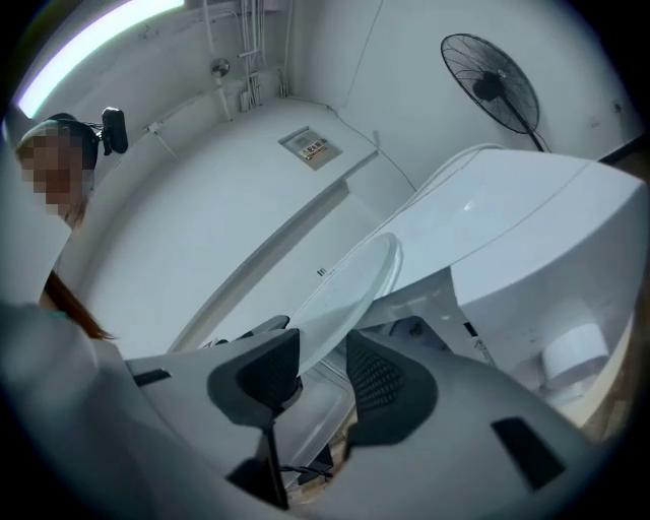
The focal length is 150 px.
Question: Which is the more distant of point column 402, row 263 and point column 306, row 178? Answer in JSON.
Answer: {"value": "point column 306, row 178"}

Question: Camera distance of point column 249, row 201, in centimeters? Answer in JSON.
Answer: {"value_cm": 112.8}

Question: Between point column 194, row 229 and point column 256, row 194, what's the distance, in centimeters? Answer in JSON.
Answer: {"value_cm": 58.3}

